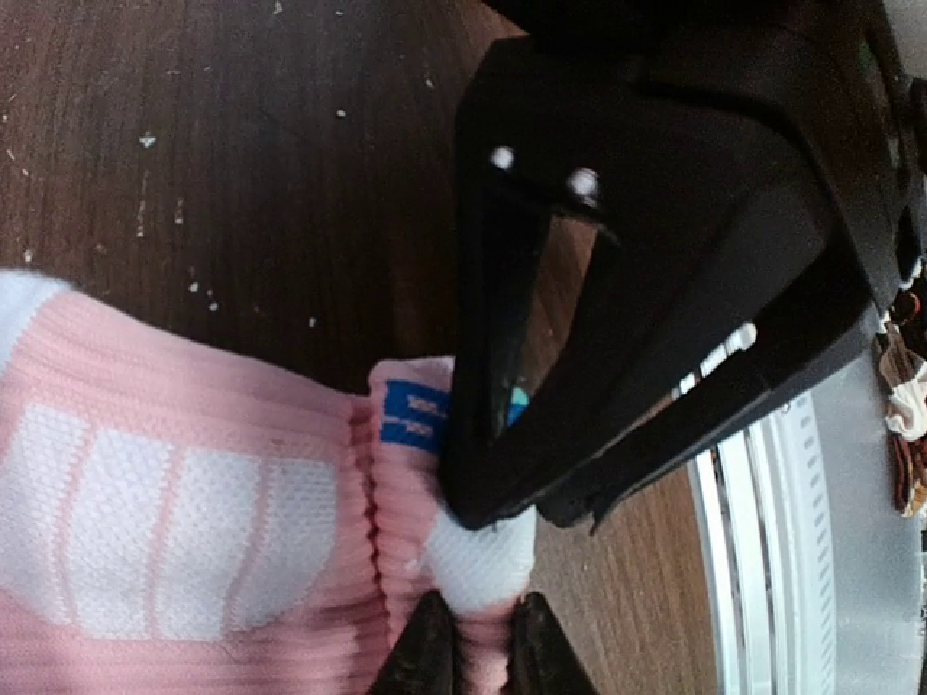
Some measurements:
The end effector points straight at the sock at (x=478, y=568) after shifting 0.001 m left and 0.019 m up.
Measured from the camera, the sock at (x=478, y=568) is 0.083 m away.
